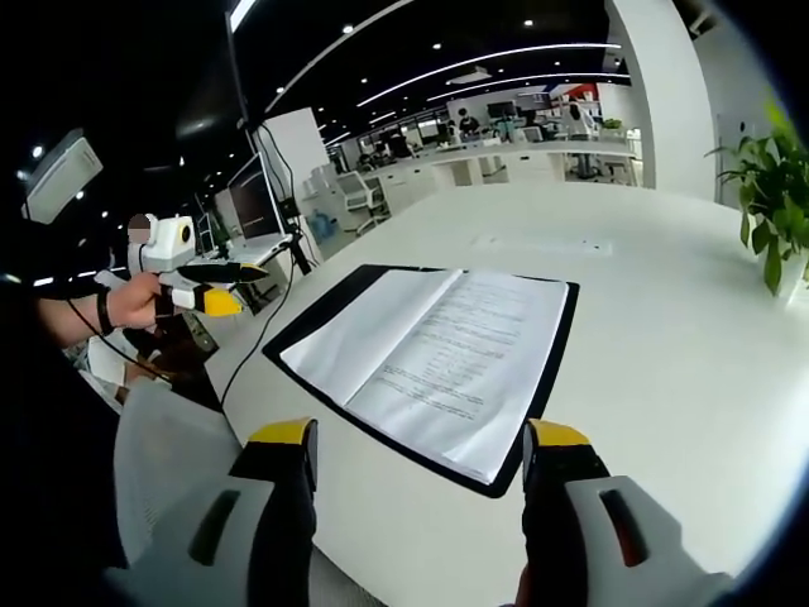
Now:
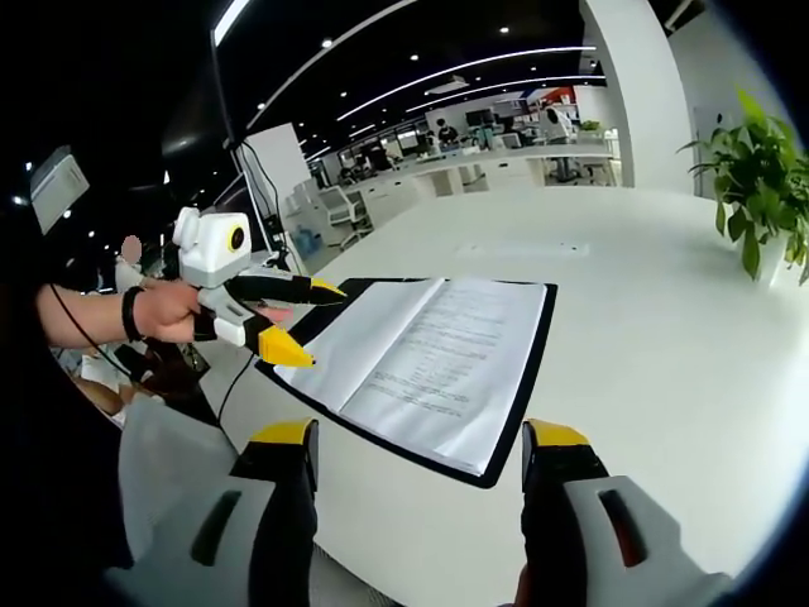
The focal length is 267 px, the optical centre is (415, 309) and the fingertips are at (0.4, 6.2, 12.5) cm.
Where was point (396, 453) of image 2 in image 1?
[401, 453]
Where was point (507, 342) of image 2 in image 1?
[526, 341]
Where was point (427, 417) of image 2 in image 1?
[437, 418]
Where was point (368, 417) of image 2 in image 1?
[375, 414]
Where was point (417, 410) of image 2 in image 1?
[427, 409]
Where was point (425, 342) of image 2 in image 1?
[439, 336]
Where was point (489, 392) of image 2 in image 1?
[505, 394]
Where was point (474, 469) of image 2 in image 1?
[483, 477]
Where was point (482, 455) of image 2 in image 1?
[493, 463]
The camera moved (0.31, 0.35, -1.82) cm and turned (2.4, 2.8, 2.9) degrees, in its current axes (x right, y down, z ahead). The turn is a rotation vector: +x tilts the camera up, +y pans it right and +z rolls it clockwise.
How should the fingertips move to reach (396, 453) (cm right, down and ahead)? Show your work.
Same point in image 1: (401, 453)
Lens distortion: large, but it has little effect on this depth
With the camera's turn undone = (401, 453) rotated by (-2.4, -2.8, -2.9) degrees = (395, 469)
Parallax in y = 469 − 453 = 16 px
Pixels from centre = 469 − 309 = 160 px
Depth = (focal length × move down − pixels from centre × move ahead) ÷ parallax = (267 × 0.35 − 160 × (-1.82)) ÷ 16 = (93.45 − (-291.2)) ÷ 16 = 384.65 ÷ 16 = 24.0 cm
Right of the camera ≈ -1.9 cm
Down from the camera ≈ 14.5 cm
Offset = (right, down, depth) − fingertips = (-1.9, 14.5, 24.0) − (0.4, 6.2, 12.5) = (-2.3, 8.3, 11.5) cm
Would the fingertips close on that exact spot? no
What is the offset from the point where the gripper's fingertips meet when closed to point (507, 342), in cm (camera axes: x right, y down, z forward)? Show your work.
Same point in image 1: (526, 341)
Lens distortion: small
With the camera's turn undone = (526, 341) rotated by (-2.4, -2.8, -2.9) degrees = (513, 346)
Parallax in x = 513 − 507 = 6 px, too small to triangulate
Depth ≈ 31.5 cm
Right of the camera ≈ 11.4 cm
Down from the camera ≈ 4.1 cm
Offset = (right, down, depth) − fingertips = (11.4, 4.1, 31.5) − (0.4, 6.2, 12.5) = (11.0, -2.1, 19.0) cm
Would the fingertips close on that exact spot? no
